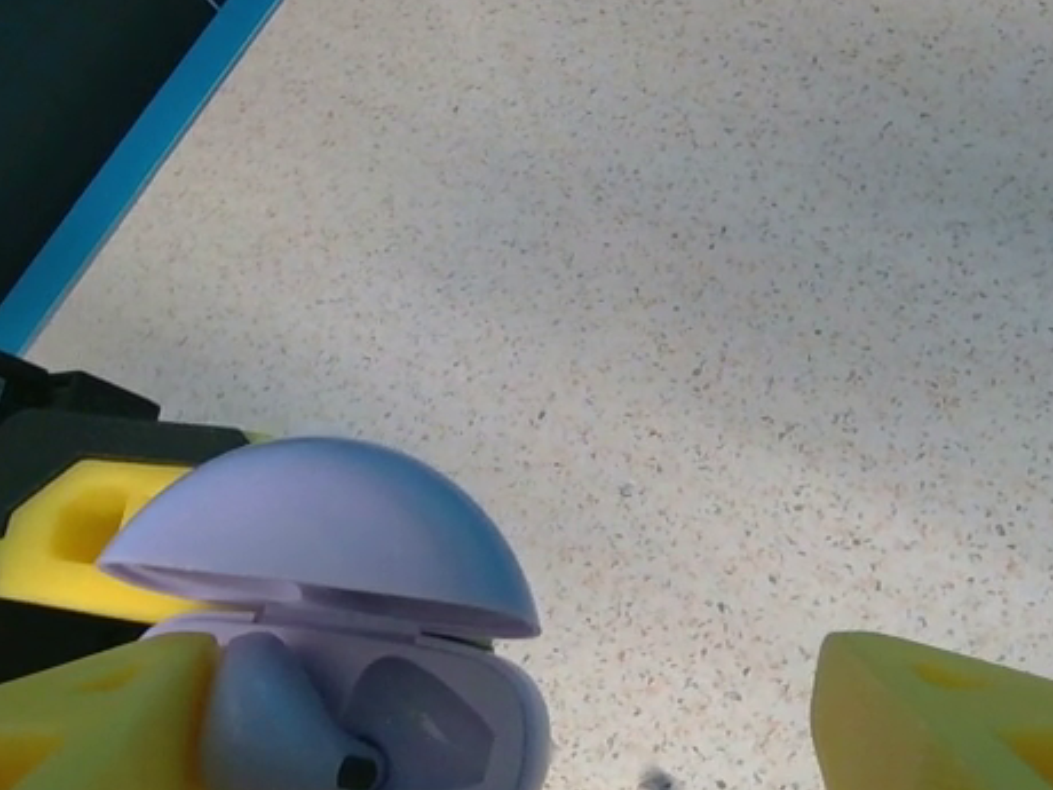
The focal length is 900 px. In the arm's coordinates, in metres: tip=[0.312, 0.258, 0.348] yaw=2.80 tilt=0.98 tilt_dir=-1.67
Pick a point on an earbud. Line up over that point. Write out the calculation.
Earbud: pixel (278, 752)
Spot straight below the gripper: (520, 676)
Error right in the image ≈ -0.022 m
Error up in the image ≈ -0.008 m
Image right, in the arm's axes = (cos(yaw), sin(yaw)) = (cos(2.80), sin(2.80)) = (-0.942, 0.335)
Image up, in the arm's axes = (-sin(yaw), cos(yaw)) = (-0.335, -0.942)
Move = error right × image right + error up × image up = -0.022 × (-0.942, 0.335) + (-0.008) × (-0.335, -0.942) = (0.023, 0.000) m
Target = tip + move = (0.312, 0.258) + (0.023, 0.000) = (0.335, 0.258) m
Distance to move = √(0.023² + 0.000²) = 0.023 m
Lined up already (within 0.02 m)? 0.023 ≥ 0.02, so no
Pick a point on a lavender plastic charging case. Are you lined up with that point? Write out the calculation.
Lavender plastic charging case: pixel (344, 550)
Spot straight below the gripper: (520, 676)
Error right in the image ≈ -0.011 m
Error up in the image ≈ 0.010 m
Image right, in the arm's axes = (cos(yaw), sin(yaw)) = (cos(2.80), sin(2.80)) = (-0.942, 0.335)
Image up, in the arm's axes = (-sin(yaw), cos(yaw)) = (-0.335, -0.942)
Move = error right × image right + error up × image up = -0.011 × (-0.942, 0.335) + 0.010 × (-0.335, -0.942) = (0.007, -0.013) m
Target = tip + move = (0.312, 0.258) + (0.007, -0.013) = (0.319, 0.245) m
Distance to move = √(0.007² + (-0.013)²) = 0.015 m
Lined up (within 0.02 m)? 0.015 < 0.02, so yes
